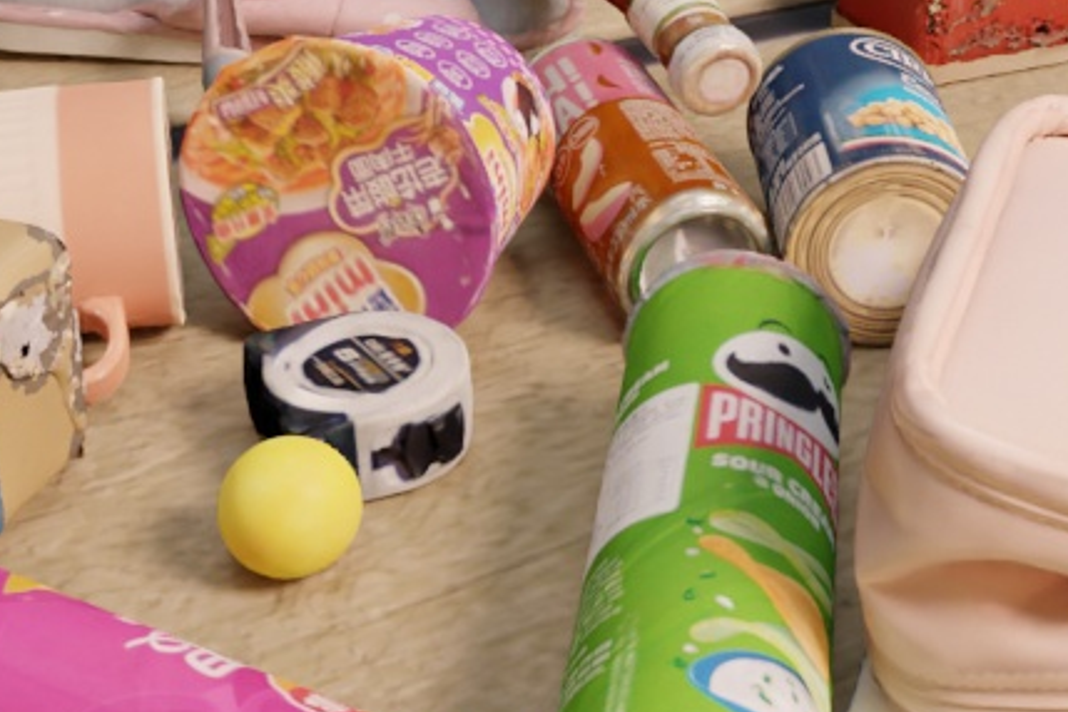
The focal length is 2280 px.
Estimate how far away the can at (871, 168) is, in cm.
82.4
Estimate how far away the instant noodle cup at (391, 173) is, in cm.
78.4
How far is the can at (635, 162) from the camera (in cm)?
83.2
